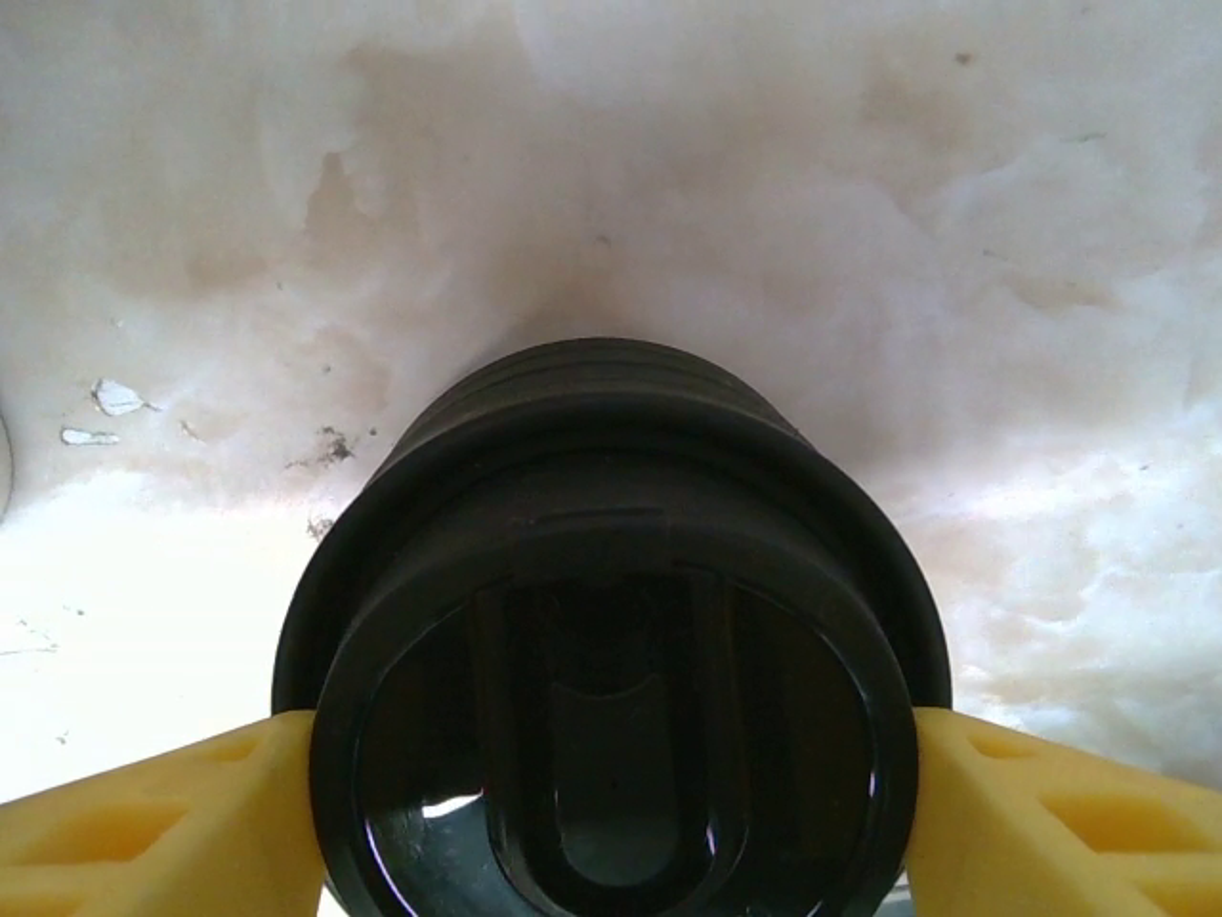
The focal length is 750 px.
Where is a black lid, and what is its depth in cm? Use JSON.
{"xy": [613, 648], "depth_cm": 8.1}
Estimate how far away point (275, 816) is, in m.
0.08
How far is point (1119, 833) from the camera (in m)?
0.07
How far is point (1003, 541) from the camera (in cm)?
15.6
